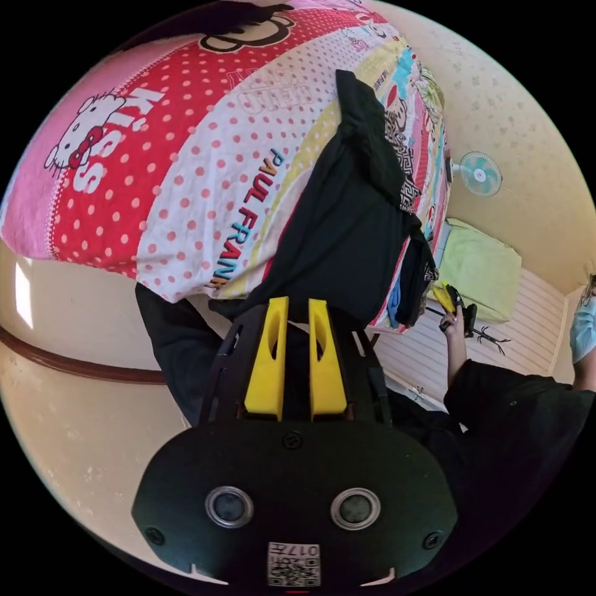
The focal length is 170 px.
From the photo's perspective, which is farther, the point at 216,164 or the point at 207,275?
the point at 207,275

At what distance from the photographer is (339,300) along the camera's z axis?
0.40 metres

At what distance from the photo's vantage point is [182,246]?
0.536 feet

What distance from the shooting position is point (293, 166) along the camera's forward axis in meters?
0.21

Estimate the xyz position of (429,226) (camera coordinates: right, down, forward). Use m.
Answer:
(0.777, -0.476, 0.838)

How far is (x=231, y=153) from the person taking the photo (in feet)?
0.48

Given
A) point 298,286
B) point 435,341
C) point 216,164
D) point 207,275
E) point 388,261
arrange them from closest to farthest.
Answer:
1. point 216,164
2. point 207,275
3. point 298,286
4. point 388,261
5. point 435,341

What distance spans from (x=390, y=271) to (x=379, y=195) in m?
0.26

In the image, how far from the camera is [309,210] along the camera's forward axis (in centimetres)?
25.1

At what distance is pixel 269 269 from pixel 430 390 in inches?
123.36

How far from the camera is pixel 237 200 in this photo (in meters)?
0.18

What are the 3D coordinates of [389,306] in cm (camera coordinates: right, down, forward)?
(38.2, 0.7, 71.2)

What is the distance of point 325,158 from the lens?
0.23 metres

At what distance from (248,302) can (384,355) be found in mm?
3146

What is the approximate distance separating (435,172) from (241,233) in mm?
1266

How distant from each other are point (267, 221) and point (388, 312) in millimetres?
705

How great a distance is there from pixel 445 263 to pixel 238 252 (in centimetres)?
259.8

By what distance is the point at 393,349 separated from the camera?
2.75 metres

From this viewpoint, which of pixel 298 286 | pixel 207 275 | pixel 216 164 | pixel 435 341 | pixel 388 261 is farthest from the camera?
pixel 435 341

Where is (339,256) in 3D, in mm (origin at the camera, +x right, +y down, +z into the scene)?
(76, -98, 345)

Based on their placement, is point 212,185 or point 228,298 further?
point 228,298

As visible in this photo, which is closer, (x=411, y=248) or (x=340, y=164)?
(x=340, y=164)

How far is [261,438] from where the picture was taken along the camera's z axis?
4.6 cm
